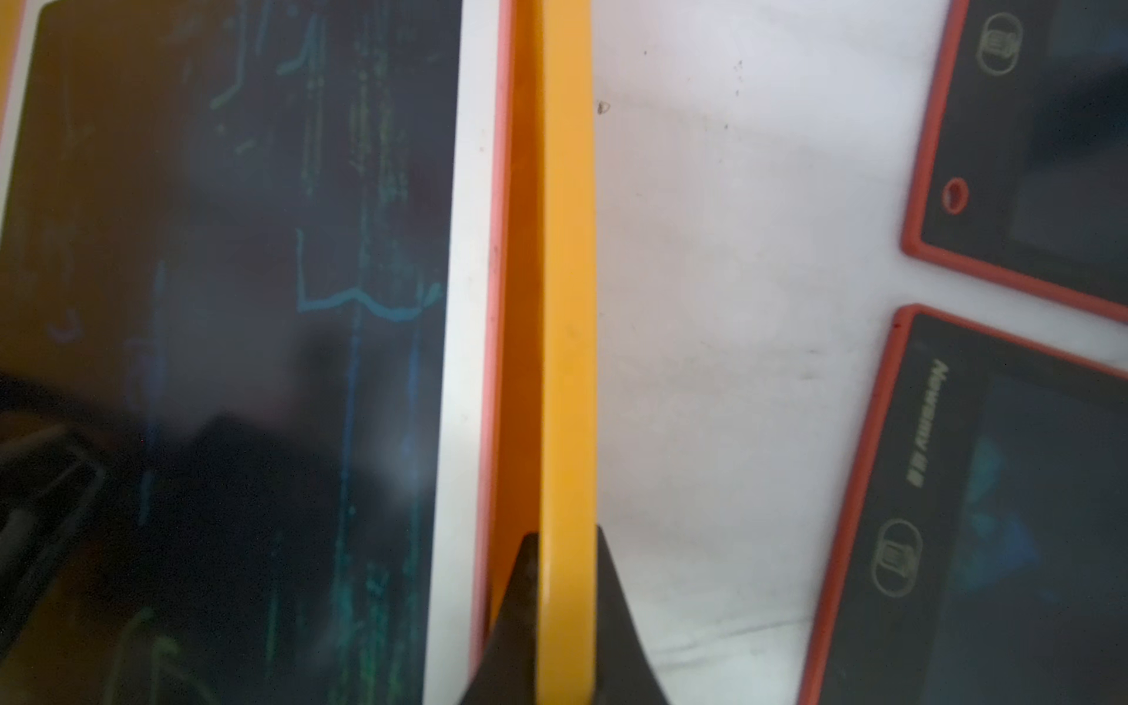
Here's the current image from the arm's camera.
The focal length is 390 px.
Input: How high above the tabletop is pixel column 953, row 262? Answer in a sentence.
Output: Pixel column 953, row 262 is 0 millimeters above the tabletop.
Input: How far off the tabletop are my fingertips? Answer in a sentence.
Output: To bring its tips level with the tabletop, the hand must descend 27 millimeters.
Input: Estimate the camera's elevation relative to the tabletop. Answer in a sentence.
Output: The camera is 126 millimeters above the tabletop.
